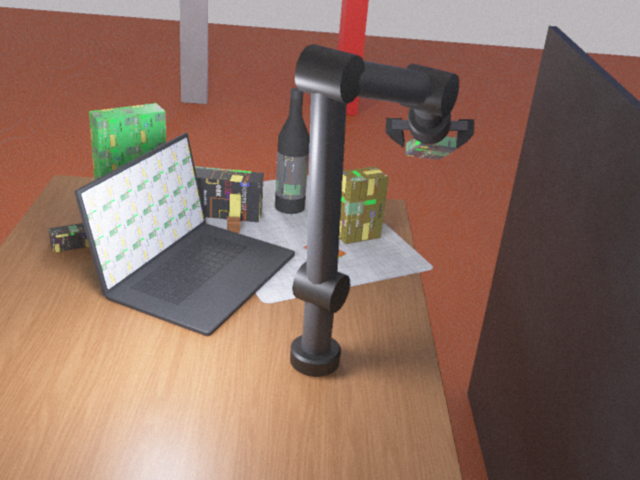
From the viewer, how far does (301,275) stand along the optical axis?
125.0 cm

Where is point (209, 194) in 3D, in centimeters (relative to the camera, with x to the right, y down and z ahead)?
(-25.7, -10.6, 175.6)

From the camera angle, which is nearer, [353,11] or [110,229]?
[110,229]

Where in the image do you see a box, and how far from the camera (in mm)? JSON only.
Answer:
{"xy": [231, 193], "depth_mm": 1751}

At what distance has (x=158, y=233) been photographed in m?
1.586

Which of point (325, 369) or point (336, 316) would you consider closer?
point (325, 369)

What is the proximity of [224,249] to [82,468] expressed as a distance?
0.644 metres

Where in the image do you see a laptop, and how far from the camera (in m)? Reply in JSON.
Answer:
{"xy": [170, 243], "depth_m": 1.624}

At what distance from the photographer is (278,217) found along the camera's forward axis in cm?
181.5

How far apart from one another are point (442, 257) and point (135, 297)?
175.3cm

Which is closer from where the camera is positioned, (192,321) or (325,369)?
(325,369)

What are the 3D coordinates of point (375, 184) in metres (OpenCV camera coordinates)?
(0.123, -0.123, 1.679)

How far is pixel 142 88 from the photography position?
4.479m

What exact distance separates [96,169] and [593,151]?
1.082m

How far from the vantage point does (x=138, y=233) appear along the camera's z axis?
5.015 feet

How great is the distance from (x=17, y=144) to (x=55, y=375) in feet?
8.757

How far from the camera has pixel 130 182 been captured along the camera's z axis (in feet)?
4.910

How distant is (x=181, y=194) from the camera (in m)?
1.648

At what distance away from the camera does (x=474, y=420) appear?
2173mm
